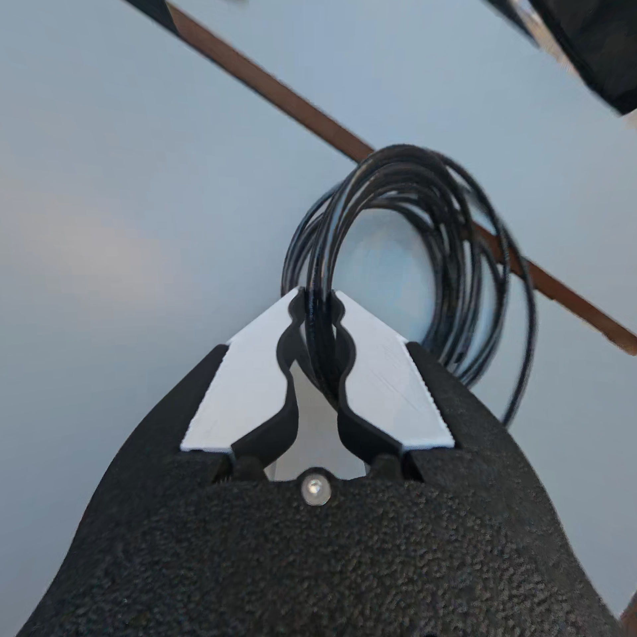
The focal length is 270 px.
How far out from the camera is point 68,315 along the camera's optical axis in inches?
8.75

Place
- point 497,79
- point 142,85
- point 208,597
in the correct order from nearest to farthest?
1. point 208,597
2. point 142,85
3. point 497,79

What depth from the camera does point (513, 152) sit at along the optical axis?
24.6 centimetres

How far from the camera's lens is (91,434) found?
0.231 metres

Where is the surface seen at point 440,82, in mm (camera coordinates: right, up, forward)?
(107, 207, 235)

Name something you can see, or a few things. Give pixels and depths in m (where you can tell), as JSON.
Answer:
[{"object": "coiled black cable", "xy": [406, 262]}, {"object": "brown strip", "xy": [275, 89], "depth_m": 0.224}, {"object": "pale blue-grey tabletop", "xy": [120, 172], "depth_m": 0.217}]

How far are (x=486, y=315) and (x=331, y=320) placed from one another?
0.195 m

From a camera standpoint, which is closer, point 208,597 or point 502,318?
point 208,597

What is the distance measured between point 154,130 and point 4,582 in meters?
0.407

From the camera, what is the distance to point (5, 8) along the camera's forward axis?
0.200m

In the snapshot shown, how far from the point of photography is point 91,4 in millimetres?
205

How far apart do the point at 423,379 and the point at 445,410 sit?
0.45 inches

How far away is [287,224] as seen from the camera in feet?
0.765

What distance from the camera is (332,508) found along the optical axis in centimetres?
4.9

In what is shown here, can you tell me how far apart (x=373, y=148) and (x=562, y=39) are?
54.9 cm

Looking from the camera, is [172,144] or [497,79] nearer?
[172,144]

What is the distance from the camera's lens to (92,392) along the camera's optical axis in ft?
0.750

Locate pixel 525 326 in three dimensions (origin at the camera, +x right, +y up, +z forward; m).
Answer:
(0.202, -0.008, 0.261)
